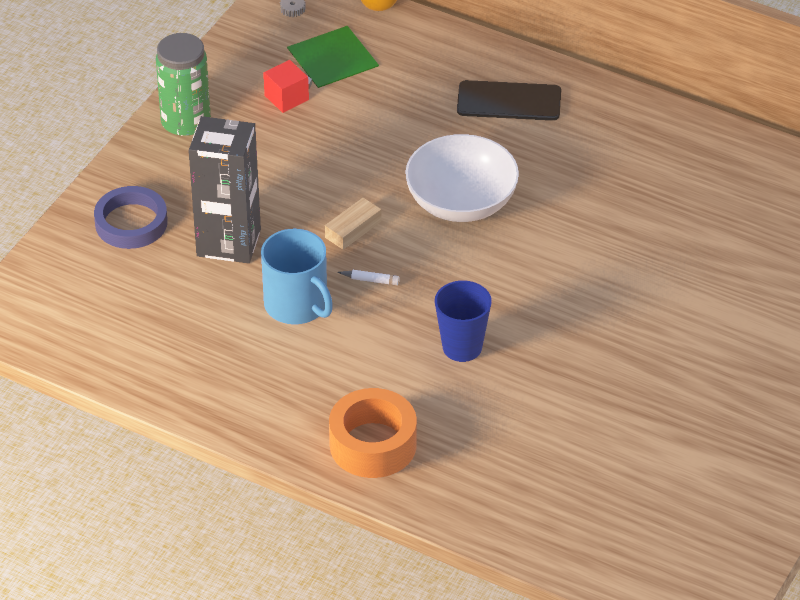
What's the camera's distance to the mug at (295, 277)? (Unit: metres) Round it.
4.0
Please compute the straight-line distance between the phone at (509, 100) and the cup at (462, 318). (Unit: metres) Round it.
0.5
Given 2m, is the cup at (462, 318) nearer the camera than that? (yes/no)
no
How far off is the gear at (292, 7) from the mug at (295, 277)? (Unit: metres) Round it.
0.6
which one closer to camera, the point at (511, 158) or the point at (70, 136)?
point at (511, 158)
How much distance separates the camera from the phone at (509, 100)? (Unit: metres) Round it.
4.4
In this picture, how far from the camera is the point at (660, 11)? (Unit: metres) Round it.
4.3
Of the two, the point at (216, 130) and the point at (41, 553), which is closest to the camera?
point at (216, 130)
